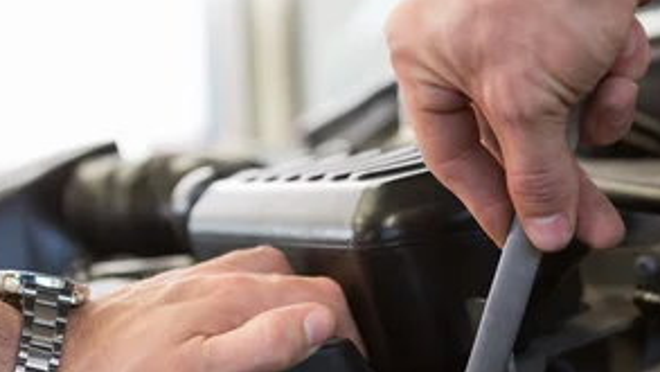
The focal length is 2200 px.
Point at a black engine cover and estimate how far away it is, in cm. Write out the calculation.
Position in the image: (379, 253)
Edge pixels: (212, 186), (555, 325)
Size in the image = √((555 - 212)² + (325 - 186)²) = 370 px
Real size ≈ 17.3 cm
Depth = focal length × real size / size in the image = 2200 × 17.3 / 370 = 102.9 cm
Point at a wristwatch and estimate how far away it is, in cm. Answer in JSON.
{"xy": [34, 350], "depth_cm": 104.9}
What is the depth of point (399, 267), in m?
1.012
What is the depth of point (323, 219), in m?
1.052
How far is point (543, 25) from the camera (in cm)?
100.7
